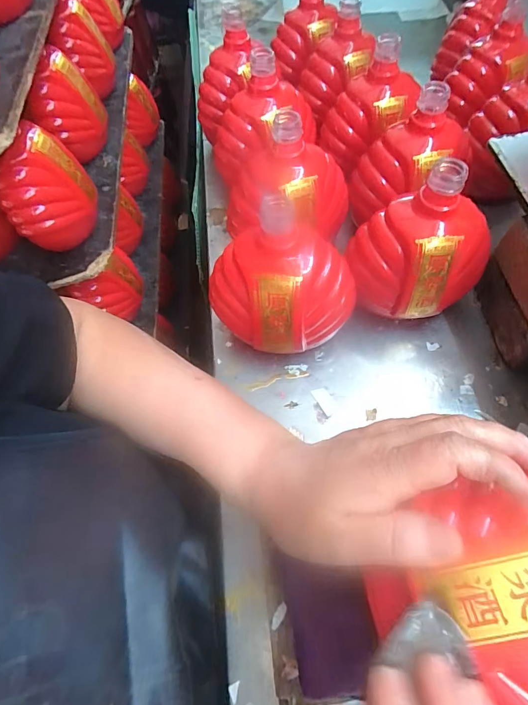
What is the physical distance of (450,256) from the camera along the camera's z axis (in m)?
0.311

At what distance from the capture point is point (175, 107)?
123.5 cm

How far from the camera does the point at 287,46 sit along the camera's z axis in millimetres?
489

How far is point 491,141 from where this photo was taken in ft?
1.132

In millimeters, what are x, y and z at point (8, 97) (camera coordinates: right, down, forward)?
(-230, -232, 332)

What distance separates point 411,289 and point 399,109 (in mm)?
217

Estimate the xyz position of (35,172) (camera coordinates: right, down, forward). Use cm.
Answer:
(-23.9, -19.1, 39.4)

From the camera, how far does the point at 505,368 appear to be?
0.375 m

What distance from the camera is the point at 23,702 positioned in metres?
0.164

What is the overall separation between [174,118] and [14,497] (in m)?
1.405

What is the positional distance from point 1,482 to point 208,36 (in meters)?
0.838

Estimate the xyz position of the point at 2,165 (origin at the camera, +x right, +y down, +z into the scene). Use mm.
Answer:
(-264, -192, 380)

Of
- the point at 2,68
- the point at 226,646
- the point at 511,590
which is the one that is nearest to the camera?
the point at 511,590

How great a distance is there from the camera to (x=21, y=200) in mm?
401

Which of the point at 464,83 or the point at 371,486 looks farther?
the point at 464,83

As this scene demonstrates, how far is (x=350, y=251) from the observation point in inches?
14.41

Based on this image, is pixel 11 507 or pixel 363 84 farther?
pixel 363 84

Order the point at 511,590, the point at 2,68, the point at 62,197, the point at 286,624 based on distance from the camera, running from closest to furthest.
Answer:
the point at 511,590 < the point at 286,624 < the point at 2,68 < the point at 62,197

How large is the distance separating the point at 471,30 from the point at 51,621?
703mm

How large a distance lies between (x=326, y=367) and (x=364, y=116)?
285 millimetres

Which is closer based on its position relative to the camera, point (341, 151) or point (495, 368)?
point (495, 368)

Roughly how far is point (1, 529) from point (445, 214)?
340 mm

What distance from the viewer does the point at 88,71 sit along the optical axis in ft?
1.808
